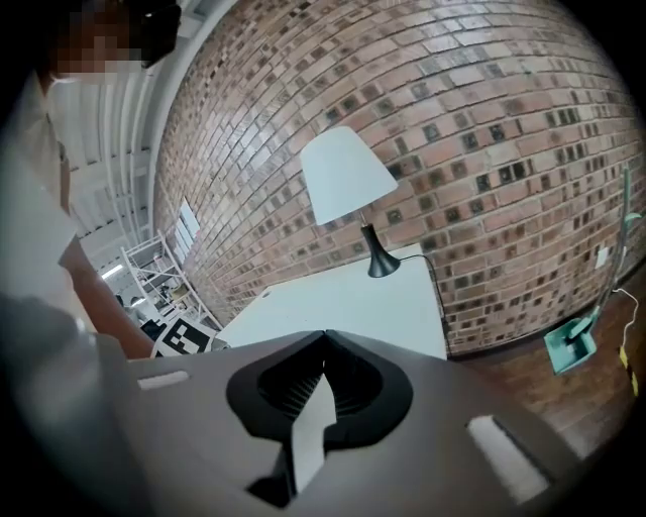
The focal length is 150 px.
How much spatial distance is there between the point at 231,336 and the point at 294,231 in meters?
0.496

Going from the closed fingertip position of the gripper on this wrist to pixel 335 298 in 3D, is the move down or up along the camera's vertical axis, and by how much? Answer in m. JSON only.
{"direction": "down", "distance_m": 0.065}

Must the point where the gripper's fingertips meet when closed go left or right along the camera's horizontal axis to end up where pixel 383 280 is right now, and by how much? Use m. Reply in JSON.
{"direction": "right", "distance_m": 0.159}

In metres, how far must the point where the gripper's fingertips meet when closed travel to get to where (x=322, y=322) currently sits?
0.259

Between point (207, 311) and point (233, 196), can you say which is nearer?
point (233, 196)

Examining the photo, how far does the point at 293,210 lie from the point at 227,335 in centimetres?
58.4

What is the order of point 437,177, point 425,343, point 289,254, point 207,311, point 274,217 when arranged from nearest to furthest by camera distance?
point 425,343, point 437,177, point 274,217, point 289,254, point 207,311

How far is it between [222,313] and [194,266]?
68.9 centimetres

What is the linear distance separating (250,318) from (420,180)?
0.778 meters

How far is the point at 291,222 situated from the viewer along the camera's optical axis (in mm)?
611

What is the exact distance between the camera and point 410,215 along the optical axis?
42.0cm

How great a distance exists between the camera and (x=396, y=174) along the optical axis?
38.4 centimetres

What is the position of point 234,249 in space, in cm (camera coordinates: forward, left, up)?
(87.7, 56.1, 3.8)

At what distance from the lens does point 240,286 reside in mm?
1060

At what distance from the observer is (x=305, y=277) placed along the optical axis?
70.1 centimetres

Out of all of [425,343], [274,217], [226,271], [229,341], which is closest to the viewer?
[425,343]

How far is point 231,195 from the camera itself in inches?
26.88

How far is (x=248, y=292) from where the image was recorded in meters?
1.045

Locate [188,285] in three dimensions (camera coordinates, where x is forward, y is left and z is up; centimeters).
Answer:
(173.4, 194.4, -42.0)

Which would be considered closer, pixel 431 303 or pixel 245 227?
pixel 431 303

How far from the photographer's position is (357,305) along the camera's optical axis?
337 millimetres

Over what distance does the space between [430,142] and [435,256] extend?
0.347 metres

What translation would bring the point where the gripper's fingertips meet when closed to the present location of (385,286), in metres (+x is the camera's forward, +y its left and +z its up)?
(0.240, -0.154, -0.020)

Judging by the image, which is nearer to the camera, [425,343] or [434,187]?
[425,343]

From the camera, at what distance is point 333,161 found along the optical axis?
0.270m

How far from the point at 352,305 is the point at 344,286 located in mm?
107

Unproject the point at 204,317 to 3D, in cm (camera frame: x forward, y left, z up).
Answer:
(182.2, 177.0, -91.4)
